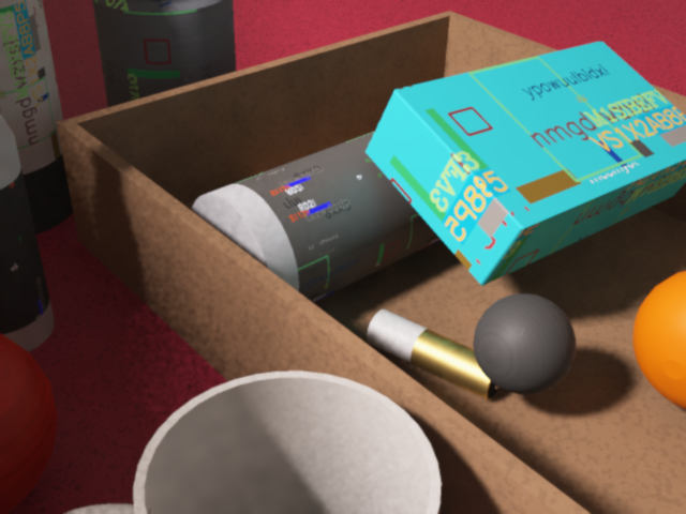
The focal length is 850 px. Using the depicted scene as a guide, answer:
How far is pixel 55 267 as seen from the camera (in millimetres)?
466

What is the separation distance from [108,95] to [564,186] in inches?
12.15

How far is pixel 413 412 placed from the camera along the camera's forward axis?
0.28 m

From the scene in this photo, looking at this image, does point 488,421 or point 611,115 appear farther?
point 611,115

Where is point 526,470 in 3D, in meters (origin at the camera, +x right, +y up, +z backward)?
(0.056, -0.065, -0.257)

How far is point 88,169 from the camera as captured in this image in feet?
1.43

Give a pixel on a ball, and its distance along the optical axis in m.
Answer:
[524,344], 0.339 m

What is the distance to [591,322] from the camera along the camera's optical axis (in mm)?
432

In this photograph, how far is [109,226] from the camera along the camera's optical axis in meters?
0.44

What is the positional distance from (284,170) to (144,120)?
0.11m

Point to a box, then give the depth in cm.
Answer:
(531, 154), 39.5 cm

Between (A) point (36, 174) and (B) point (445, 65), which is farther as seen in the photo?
(B) point (445, 65)

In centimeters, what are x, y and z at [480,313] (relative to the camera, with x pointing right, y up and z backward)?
(7.1, -2.9, -43.7)

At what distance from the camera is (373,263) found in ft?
1.40

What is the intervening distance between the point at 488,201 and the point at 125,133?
21.3 centimetres

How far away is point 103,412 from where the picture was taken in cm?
37.6

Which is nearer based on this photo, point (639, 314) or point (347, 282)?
point (639, 314)

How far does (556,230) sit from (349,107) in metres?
0.23

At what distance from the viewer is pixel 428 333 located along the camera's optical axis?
1.292 feet

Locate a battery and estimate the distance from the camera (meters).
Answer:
(429, 352), 0.388 meters
